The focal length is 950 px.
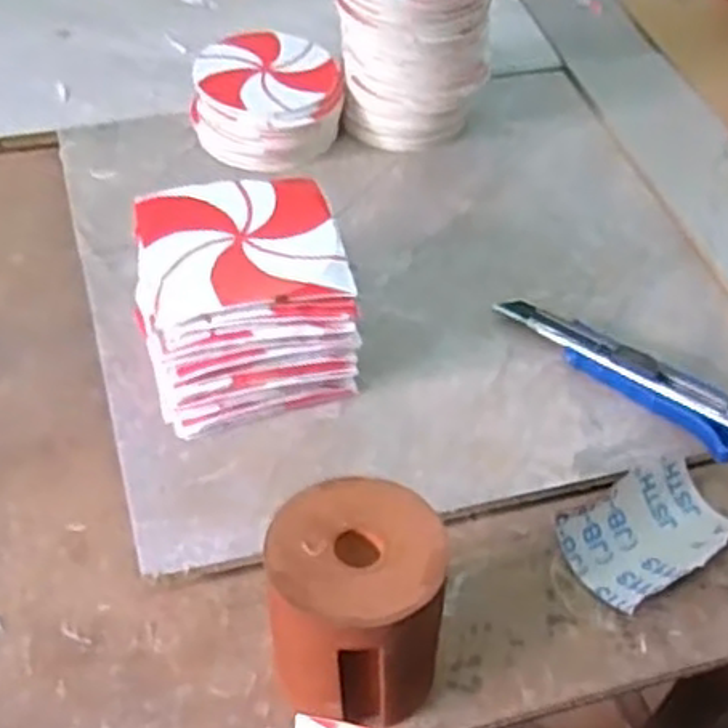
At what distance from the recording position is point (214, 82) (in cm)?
71.4

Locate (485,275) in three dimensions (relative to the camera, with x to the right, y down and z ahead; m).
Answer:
(0.080, -0.054, 0.641)

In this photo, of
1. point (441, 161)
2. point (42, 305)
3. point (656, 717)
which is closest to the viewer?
point (42, 305)

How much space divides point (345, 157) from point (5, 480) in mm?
334

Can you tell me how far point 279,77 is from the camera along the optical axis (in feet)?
2.362

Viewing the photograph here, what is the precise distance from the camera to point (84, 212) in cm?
67.8

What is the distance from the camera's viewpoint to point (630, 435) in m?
0.545

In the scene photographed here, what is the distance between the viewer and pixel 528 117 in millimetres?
764

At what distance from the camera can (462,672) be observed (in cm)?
45.6

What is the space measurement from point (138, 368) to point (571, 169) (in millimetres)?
346

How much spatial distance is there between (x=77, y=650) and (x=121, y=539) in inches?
2.64

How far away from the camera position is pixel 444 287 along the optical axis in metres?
0.631

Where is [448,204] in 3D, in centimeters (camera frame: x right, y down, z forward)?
(6.0, -10.5, 69.2)

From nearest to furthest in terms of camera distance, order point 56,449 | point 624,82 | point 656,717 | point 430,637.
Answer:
point 430,637 → point 56,449 → point 624,82 → point 656,717

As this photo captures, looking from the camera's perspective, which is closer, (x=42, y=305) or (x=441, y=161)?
(x=42, y=305)

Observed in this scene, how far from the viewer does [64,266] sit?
0.666m

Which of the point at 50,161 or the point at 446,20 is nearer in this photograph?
the point at 446,20

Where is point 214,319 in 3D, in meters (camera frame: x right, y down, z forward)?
(-0.076, -0.019, 0.505)

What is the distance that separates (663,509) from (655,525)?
12 millimetres

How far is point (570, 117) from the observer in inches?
30.17

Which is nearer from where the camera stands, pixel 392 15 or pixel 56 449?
pixel 56 449

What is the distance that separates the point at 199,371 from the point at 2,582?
0.493 feet

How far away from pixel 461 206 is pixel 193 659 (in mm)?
374
